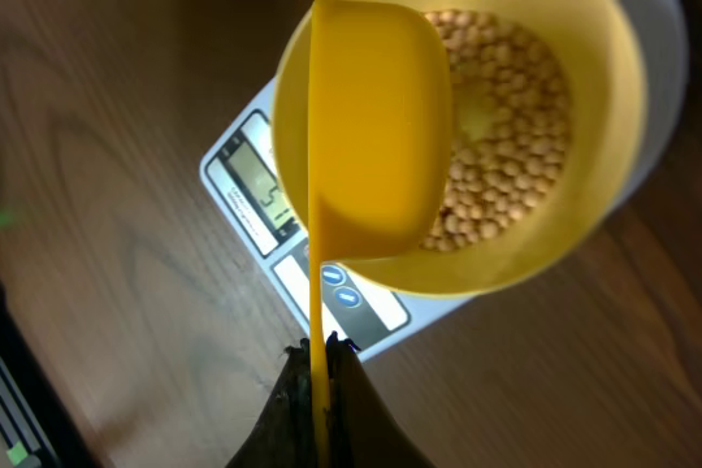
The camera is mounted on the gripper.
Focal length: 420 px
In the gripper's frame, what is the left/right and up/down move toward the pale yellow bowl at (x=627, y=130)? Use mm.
Right by 96 mm, then up by 47 mm.
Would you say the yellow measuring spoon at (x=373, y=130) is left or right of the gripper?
Right.
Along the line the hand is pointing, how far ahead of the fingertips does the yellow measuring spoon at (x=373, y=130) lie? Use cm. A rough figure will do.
3 cm.
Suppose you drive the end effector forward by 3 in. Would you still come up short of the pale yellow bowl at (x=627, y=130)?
No.
